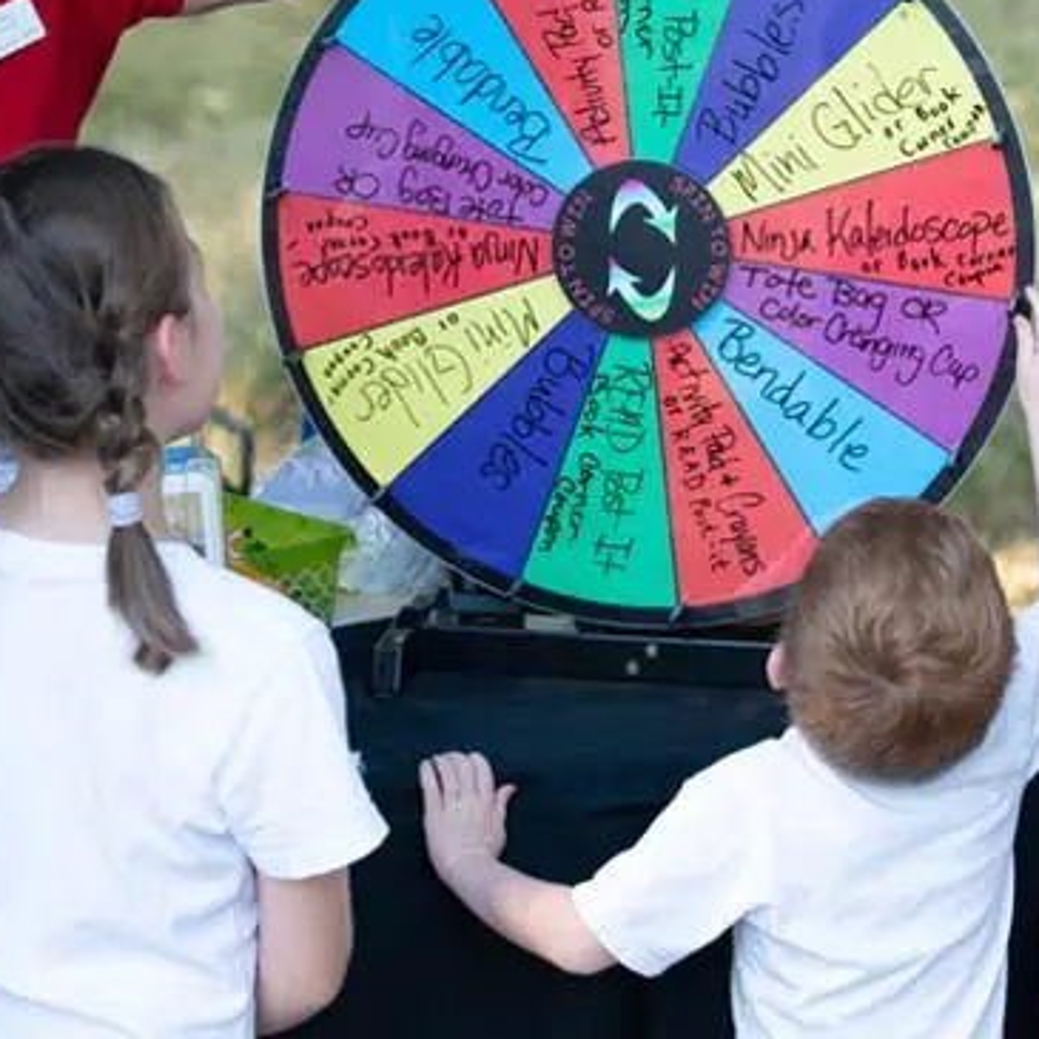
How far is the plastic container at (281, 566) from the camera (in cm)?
241.8
